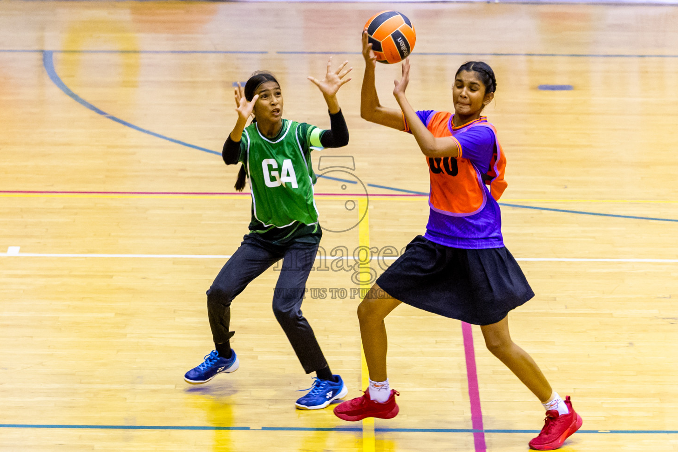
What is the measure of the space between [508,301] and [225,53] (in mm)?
13595

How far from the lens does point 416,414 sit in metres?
8.47

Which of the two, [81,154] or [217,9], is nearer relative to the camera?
[81,154]

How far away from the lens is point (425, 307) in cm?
744

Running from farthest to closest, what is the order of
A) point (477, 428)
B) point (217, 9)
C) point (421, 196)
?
point (217, 9) > point (421, 196) > point (477, 428)

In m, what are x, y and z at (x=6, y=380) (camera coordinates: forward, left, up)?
(8.87, 2.00, -0.93)

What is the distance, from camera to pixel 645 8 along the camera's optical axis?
2420 centimetres

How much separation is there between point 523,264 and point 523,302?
423cm

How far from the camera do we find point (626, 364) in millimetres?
9211

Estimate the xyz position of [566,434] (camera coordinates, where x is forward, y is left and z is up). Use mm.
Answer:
(7791, -1203, -1107)

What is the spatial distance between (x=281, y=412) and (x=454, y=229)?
1827mm

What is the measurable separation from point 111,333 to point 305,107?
7.61 meters

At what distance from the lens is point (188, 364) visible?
9277mm

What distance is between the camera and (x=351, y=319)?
1025 centimetres

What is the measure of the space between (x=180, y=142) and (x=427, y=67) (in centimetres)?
500

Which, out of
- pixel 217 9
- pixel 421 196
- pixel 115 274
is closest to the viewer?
pixel 115 274

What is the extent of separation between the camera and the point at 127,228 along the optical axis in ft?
40.5

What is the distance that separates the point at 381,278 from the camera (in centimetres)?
750

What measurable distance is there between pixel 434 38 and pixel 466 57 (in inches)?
59.2

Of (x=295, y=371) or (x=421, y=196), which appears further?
(x=421, y=196)

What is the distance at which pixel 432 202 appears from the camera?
7.42m

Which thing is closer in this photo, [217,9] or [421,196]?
[421,196]

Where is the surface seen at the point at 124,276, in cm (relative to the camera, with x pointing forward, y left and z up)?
(1107, 161, -38)
